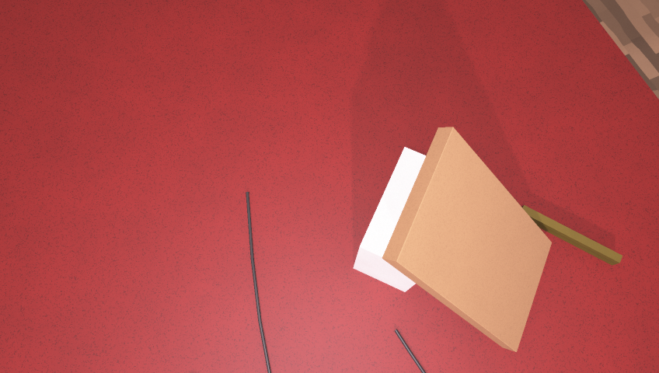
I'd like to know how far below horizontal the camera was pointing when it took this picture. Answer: 71 deg.
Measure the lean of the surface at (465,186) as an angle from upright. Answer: 45 deg.
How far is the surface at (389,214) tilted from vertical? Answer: 90 deg.
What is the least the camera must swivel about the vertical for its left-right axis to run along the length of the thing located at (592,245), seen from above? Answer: 30 deg.
